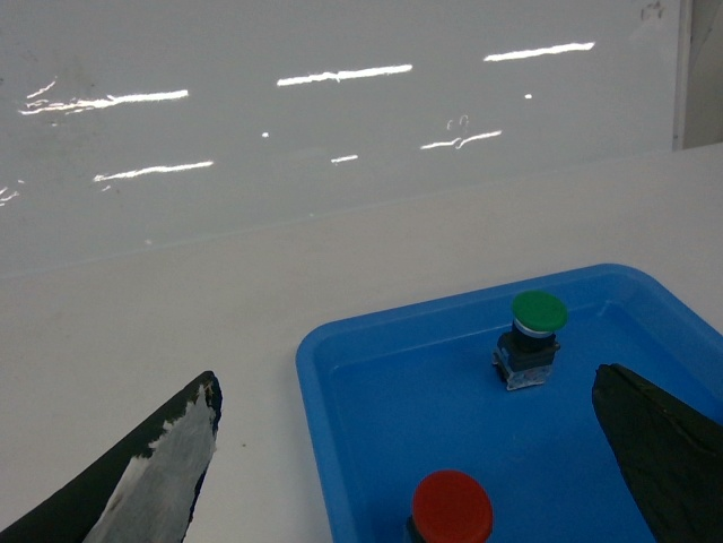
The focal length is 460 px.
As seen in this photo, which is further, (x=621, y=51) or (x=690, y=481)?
(x=621, y=51)

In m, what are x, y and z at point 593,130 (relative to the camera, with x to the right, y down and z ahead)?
(0.311, -0.212, 0.645)

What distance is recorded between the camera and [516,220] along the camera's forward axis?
54.2 centimetres

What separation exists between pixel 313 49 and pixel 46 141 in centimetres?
28.9

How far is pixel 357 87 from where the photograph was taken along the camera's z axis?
0.53m

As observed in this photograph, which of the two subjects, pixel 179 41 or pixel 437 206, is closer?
pixel 179 41

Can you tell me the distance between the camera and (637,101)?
65.5 centimetres

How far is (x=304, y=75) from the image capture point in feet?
1.67

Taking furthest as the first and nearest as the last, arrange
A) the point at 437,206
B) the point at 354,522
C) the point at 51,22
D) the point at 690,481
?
the point at 437,206 → the point at 51,22 → the point at 354,522 → the point at 690,481

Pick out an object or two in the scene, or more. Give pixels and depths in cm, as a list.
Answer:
- red button [452,507]: 21.3 cm
- green button [539,311]: 31.1 cm

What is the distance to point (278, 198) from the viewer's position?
21.25 inches

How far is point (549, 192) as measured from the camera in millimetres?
590

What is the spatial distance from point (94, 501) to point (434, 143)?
566mm

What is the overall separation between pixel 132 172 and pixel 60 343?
0.19m

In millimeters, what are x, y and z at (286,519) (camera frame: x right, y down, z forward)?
(-54, 149, 284)

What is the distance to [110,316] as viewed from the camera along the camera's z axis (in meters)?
0.43

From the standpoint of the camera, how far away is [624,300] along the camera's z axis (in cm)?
42.1

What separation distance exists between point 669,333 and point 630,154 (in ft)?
1.29
